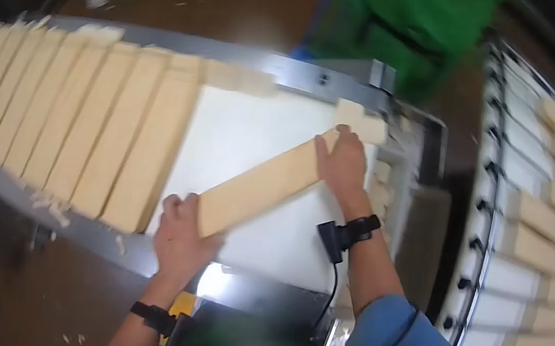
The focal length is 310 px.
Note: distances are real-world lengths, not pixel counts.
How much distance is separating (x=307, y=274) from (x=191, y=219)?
243 mm

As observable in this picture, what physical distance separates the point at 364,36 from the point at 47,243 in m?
1.814

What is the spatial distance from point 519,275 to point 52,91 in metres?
1.294

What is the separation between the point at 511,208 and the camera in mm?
627

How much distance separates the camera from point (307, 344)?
0.603m

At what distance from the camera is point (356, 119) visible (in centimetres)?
62.8

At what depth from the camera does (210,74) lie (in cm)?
62.7

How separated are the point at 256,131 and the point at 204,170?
0.128 metres

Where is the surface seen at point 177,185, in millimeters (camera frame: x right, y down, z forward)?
(-194, 27, 587)

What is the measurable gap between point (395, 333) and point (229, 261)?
357 millimetres

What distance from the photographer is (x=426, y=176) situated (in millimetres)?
1684

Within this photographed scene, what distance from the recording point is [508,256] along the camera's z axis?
608 millimetres

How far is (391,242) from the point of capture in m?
1.124

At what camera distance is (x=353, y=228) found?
0.481m

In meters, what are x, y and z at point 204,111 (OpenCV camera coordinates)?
(-0.150, -0.125, 0.620)

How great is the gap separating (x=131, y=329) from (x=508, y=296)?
2.874 feet

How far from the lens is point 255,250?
1.917 feet

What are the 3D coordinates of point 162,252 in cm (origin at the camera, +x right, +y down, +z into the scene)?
(-19.0, 13.6, 48.5)
